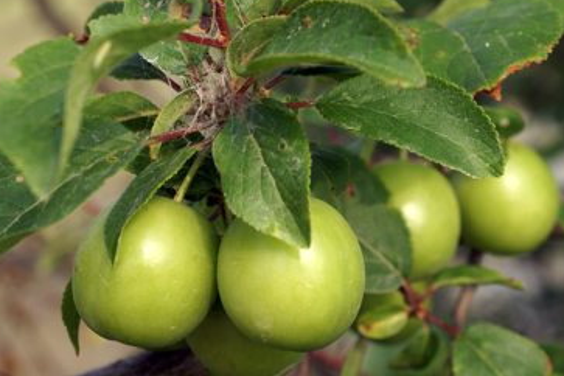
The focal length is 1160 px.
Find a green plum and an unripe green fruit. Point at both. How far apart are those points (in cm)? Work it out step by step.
Green plum: at (148, 275), depth ≈ 24.4 cm
Unripe green fruit: at (292, 282), depth ≈ 24.2 cm
Gap in the image plane ≈ 3.0 cm
Depth gap = 24.4 − 24.2 = 0.2 cm
Straight-line distance = √(gap in the image plane² + depth gap²) = √(3.0² + 0.2²) = 3.0 cm
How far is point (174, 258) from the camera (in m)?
0.247
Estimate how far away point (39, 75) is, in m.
0.229
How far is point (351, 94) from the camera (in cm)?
25.9
